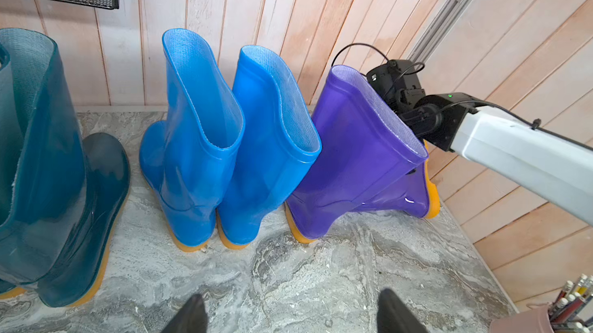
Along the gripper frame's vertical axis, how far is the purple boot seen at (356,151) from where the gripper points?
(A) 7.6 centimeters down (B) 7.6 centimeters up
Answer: A
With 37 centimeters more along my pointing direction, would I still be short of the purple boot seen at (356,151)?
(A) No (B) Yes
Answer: A
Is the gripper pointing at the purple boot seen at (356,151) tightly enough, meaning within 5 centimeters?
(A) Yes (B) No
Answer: B
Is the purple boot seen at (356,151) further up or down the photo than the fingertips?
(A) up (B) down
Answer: A
